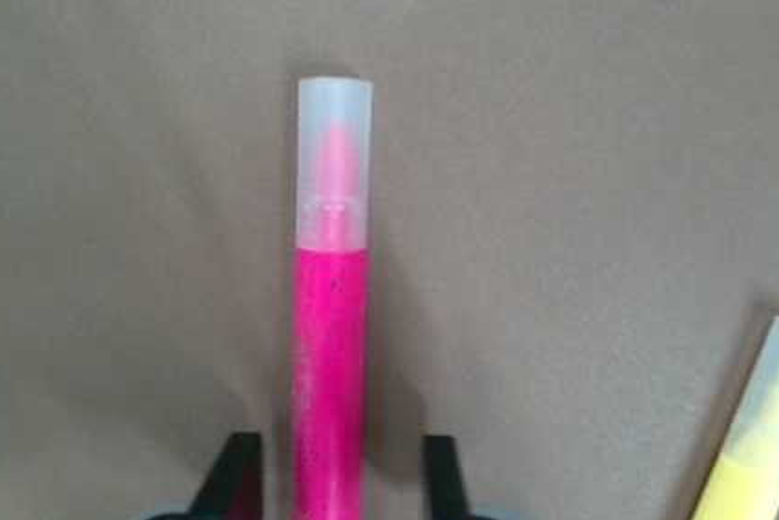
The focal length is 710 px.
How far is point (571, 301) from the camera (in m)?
0.159
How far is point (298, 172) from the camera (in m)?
0.144
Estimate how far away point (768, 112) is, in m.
0.156
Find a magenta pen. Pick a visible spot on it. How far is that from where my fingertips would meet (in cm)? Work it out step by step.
Where the fingertips would meet: pixel (346, 478), depth ≈ 16.4 cm
Magenta pen: pixel (327, 402), depth ≈ 14.3 cm
Forward = object depth - fingertip depth = 14.3 - 16.4 = -2.1 cm
Right of the fingertips ≈ -0.3 cm
Down from the fingertips ≈ -2.3 cm
Straight-line distance = √(forward² + right² + down²) = √((-2.1)² + (-0.3)² + (-2.3)²) = 3.1 cm
